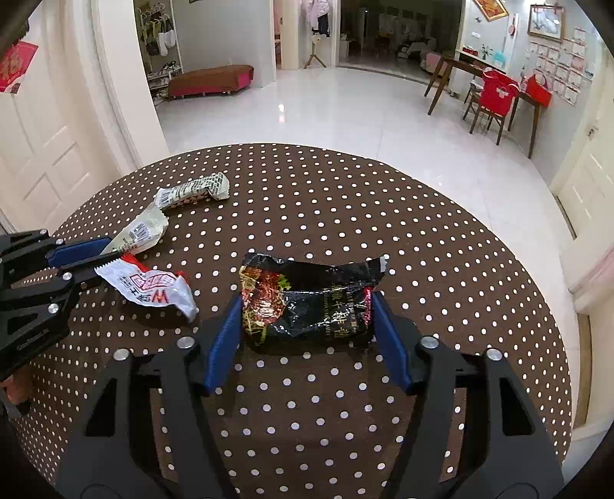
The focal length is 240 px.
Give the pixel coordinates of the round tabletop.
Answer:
(441,238)

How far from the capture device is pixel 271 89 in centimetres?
257.2

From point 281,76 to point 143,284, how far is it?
151.78 inches

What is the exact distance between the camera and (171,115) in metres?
2.276

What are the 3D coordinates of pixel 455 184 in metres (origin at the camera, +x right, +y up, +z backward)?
(1.009, 0.361, -1.375)

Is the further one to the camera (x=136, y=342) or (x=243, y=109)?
(x=243, y=109)

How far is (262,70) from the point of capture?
255.2cm

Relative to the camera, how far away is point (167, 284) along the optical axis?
0.111 metres

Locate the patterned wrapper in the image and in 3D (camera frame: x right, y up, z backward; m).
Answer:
(196, 191), at (-0.088, 0.036, -0.171)

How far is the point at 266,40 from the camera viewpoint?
7.577 feet

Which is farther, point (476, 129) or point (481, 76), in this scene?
point (476, 129)

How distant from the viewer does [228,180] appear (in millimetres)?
186

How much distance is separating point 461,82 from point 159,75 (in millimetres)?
4773

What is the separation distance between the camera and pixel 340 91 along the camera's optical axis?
8.210ft

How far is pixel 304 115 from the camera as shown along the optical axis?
1978 millimetres

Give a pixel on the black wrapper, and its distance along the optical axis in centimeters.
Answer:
(311, 303), 10.6 centimeters

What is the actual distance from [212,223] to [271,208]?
4.5 centimetres

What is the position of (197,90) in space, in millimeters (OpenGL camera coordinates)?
(-1513, 2020, -2543)

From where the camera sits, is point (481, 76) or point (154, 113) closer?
point (154, 113)

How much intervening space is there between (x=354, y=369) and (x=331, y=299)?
38mm
